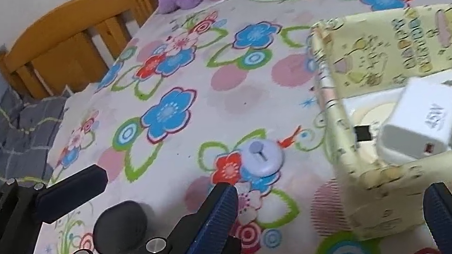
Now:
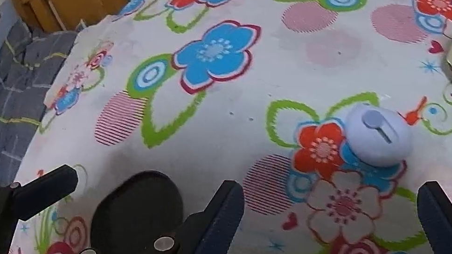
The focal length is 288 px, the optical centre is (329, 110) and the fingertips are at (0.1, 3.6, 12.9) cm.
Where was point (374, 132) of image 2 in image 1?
[256, 155]
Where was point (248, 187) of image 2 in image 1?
[187, 198]
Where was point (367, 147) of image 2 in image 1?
[253, 165]
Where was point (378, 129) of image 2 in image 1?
[259, 153]
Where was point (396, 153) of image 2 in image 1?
[272, 167]
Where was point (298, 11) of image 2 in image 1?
[222, 74]
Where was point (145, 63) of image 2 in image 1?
[123, 125]
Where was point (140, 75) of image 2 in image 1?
[120, 134]
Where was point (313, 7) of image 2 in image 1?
[232, 68]
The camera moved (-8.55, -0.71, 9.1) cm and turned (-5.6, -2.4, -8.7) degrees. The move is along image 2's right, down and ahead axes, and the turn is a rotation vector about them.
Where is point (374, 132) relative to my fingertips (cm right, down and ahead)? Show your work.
Match in image 1: (256, 155)
Lens distortion: small
Without the rotation = (256, 155) rotated by (5.6, 2.4, 8.7) degrees = (266, 116)
Parallax in x = 266 - 374 = -108 px
Pixels from centre = 266 - 329 = -63 px
Depth = (focal length * move right - pixels from centre * move ahead) / parallax = (288 * (-8.55) - (-63) * 9.1) / (-108) = (-2462.4 - (-573.3)) / (-108) = -1889.1 / (-108) = 17.5 cm
Right of the camera = (x - centre x) * depth / focal length = (374 - 329) * 17.5 / 288 = 2.7 cm
Down from the camera = (y - centre y) * depth / focal length = (132 - 110) * 17.5 / 288 = 1.3 cm
From the fingertips = (right, down, depth) - fingertips = (2.7, 1.3, 17.5) - (0.1, 3.6, 12.9) = (2.6, -2.3, 4.6) cm
Between the fingers? no
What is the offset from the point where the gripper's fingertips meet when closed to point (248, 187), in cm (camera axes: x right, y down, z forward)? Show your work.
Match in image 1: (187, 198)
Lens distortion: too large to triangulate
Estimated depth: about 16.1 cm
Right of the camera: about -4.8 cm
Down from the camera: about 4.5 cm
From the fingertips = (right, down, depth) - fingertips = (-4.8, 4.5, 16.1) - (0.1, 3.6, 12.9) = (-4.9, 0.9, 3.2) cm
Between the fingers? no
